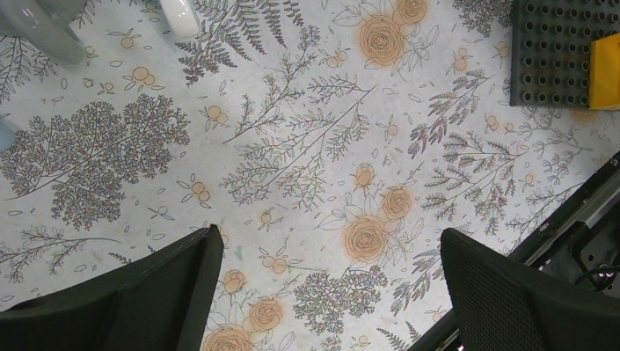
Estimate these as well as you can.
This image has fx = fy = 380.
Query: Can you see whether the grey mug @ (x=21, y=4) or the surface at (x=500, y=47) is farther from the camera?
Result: The surface at (x=500, y=47)
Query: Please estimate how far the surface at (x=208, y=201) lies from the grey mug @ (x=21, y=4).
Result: 6.4 inches
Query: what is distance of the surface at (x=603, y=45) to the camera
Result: 13.5 inches
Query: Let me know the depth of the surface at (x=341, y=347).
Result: 12.9 inches
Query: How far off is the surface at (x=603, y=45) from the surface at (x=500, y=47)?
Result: 4.0 inches
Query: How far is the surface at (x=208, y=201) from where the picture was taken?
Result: 12.1 inches
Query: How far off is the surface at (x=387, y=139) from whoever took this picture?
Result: 12.9 inches
